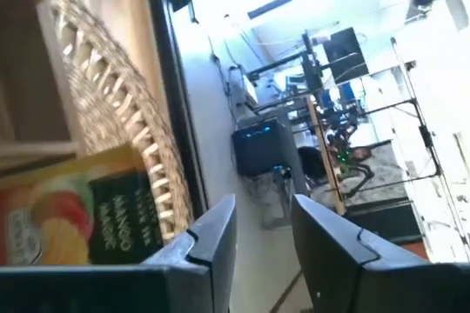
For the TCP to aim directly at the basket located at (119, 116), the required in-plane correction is 11.8 cm to the left and 0.3 cm up.
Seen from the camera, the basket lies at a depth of 24.5 cm.
